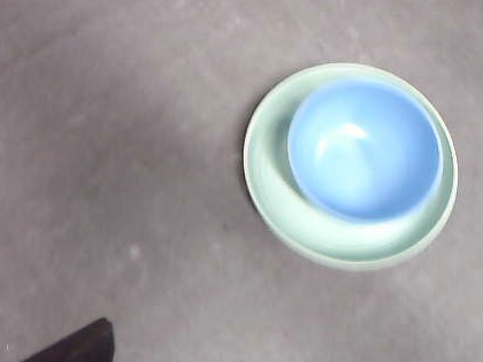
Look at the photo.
Viewed in portrait after an anticlockwise quarter-turn, does the green plate located at x=335, y=241 lie toward the bottom or top?
Options: top | bottom
top

If something struck the green plate located at x=335, y=241 on its right as seen in the photo, would the green plate located at x=335, y=241 move toward the edge or the middle of the frame?
Options: the edge | the middle
the middle

